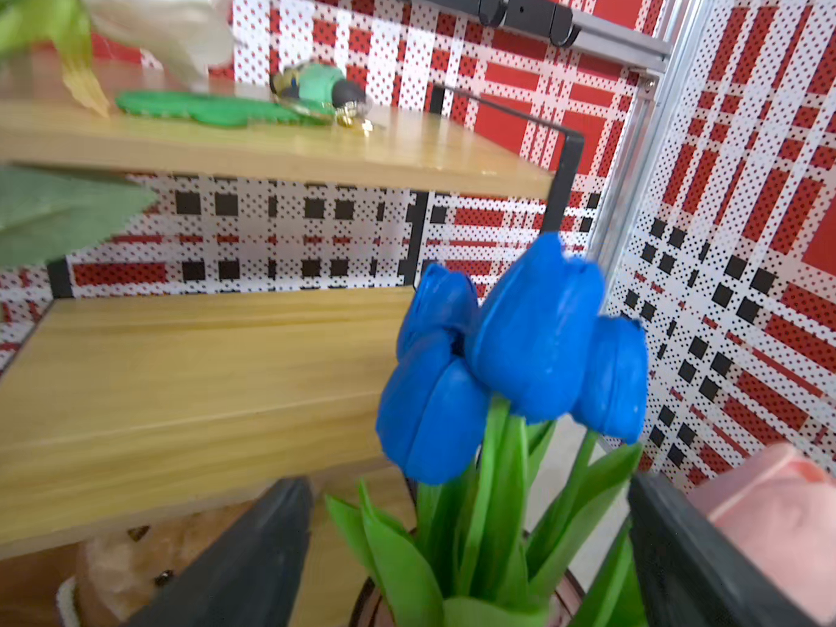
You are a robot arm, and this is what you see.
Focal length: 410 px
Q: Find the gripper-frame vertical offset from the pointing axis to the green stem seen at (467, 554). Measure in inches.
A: Move the gripper 2.1 inches down.
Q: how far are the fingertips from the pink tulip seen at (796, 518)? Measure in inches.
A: About 2.9 inches straight-line.
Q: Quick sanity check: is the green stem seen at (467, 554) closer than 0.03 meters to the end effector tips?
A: No
